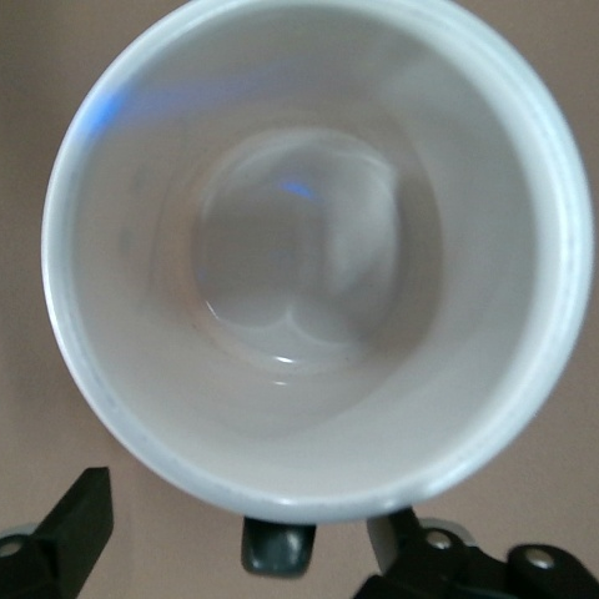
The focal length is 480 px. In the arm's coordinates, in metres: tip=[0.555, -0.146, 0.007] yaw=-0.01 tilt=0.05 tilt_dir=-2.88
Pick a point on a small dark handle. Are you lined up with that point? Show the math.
Small dark handle: at (275, 549)
Spot straight below the gripper: (241, 466)
Offset right in the picture ≈ 0.014 m
Offset up in the picture ≈ 0.012 m, ignoring height (the point only appears below the landing spot because of the viewpoint)
Picture right, in the arm's axes = (cos(yaw), sin(yaw)) = (cos(-0.01), sin(-0.01)) = (1.000, -0.010)
Picture up, in the arm's axes = (-sin(yaw), cos(yaw)) = (0.010, 1.000)
Move = offset right × picture right + offset up × picture up = 0.014 × (1.000, -0.010) + 0.012 × (0.010, 1.000) = (0.014, 0.012) m
Goal = tip + move = (0.555, -0.146) + (0.014, 0.012) = (0.569, -0.134) m
Length of the move = √(0.014² + 0.012²) = 0.018 m
Lined up (within 0.02 m)? 0.018 < 0.02, so yes
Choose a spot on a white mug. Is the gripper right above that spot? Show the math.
White mug: at (320, 221)
Spot straight below the gripper: (241, 466)
Offset right in the picture ≈ 0.028 m
Offset up in the picture ≈ 0.086 m
Picture right, in the arm's axes = (cos(yaw), sin(yaw)) = (cos(-0.01), sin(-0.01)) = (1.000, -0.010)
Picture up, in the arm's axes = (-sin(yaw), cos(yaw)) = (0.010, 1.000)
Move = offset right × picture right + offset up × picture up = 0.028 × (1.000, -0.010) + 0.086 × (0.010, 1.000) = (0.029, 0.086) m
Goal = tip + move = (0.555, -0.146) + (0.029, 0.086) = (0.584, -0.060) m
Length of the move = √(0.029² + 0.086²) = 0.091 m
Lined up (within 0.02 m)? 0.091 ≥ 0.02, so no
